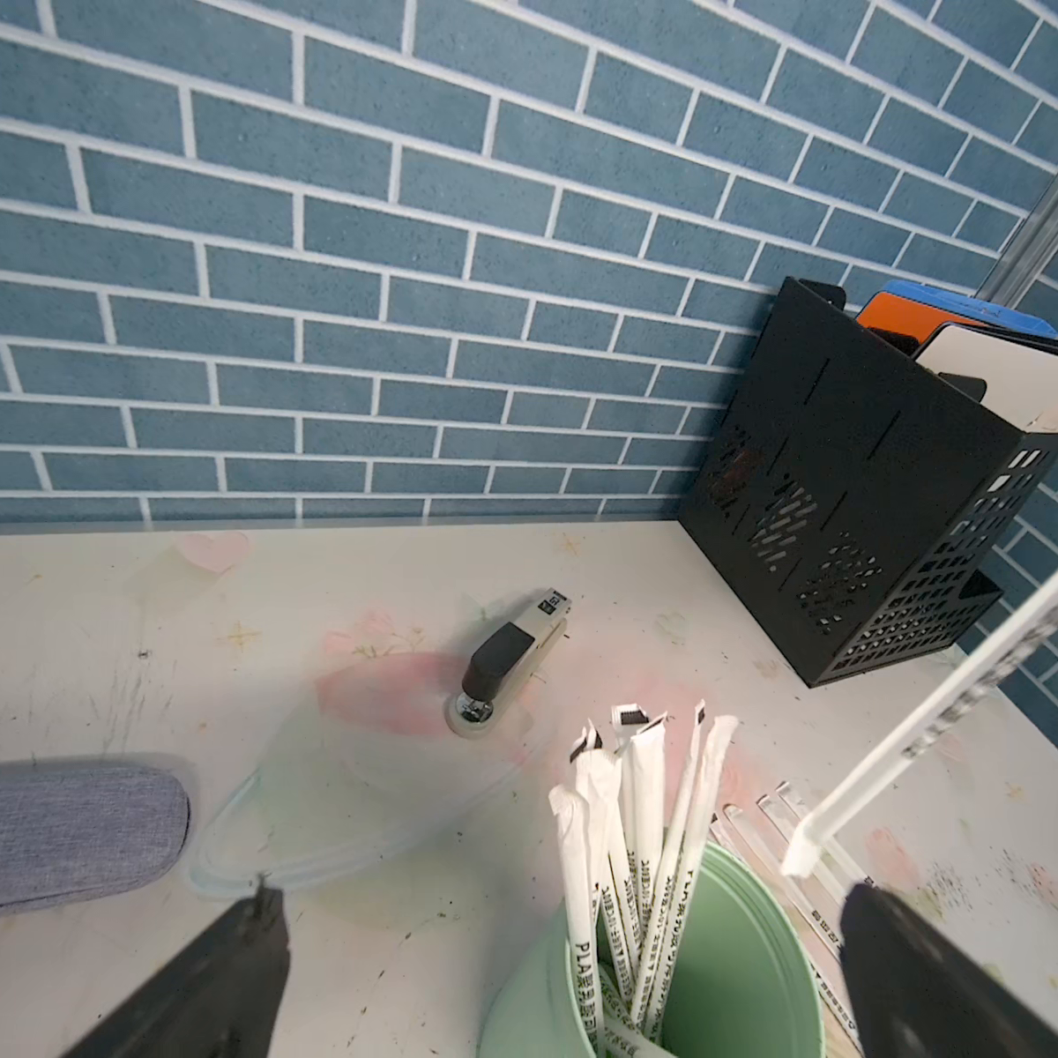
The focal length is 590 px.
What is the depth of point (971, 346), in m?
0.459
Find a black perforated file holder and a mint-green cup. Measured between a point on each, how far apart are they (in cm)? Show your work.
Black perforated file holder: at (859, 490), depth: about 50.8 cm
Mint-green cup: at (741, 989), depth: about 24.2 cm
Difference in the image plane: about 28.7 cm
Depth difference = 50.8 - 24.2 = 26.6 cm
Straight-line distance = sqrt(difference in the image plane^2 + depth difference^2) = sqrt(28.7^2 + 26.6^2) = 39.1 cm
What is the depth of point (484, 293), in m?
0.486
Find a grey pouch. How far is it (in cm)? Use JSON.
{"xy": [12, 839], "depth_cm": 29.7}
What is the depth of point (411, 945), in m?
0.337
